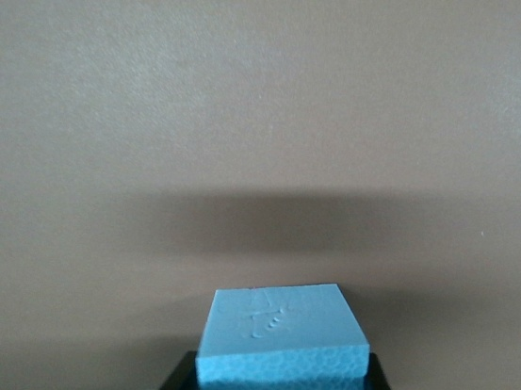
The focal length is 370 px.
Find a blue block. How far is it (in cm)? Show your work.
Pixel: (284, 353)
Edge pixels: (197, 368), (366, 368)
Size in the image = 366 − 197 = 169 px
Physical size ≈ 5.9 cm
Distance = focal length × physical size ÷ size in the image = 370 × 5.9 ÷ 169 = 12.9 cm
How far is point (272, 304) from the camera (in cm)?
16.1
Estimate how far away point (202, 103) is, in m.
0.158
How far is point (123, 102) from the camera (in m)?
0.153
